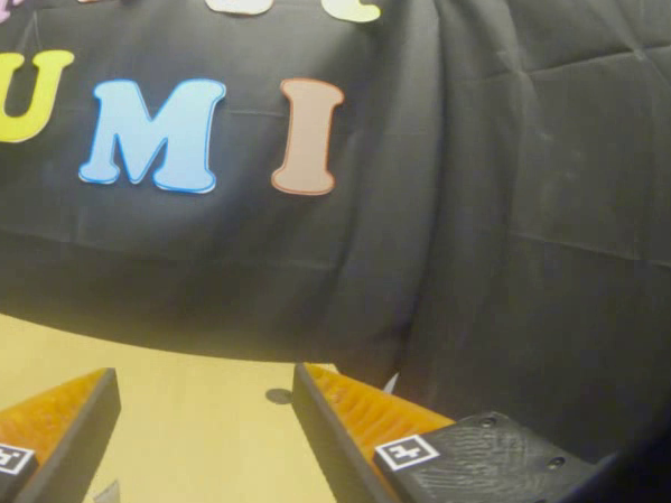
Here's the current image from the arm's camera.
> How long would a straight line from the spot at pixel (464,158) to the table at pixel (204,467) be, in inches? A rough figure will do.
31
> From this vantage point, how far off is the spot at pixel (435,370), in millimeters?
723
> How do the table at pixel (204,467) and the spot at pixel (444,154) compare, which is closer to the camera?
table at pixel (204,467)
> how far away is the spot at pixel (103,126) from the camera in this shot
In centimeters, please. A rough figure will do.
61
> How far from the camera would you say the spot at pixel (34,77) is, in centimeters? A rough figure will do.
53
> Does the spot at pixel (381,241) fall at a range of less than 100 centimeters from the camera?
yep
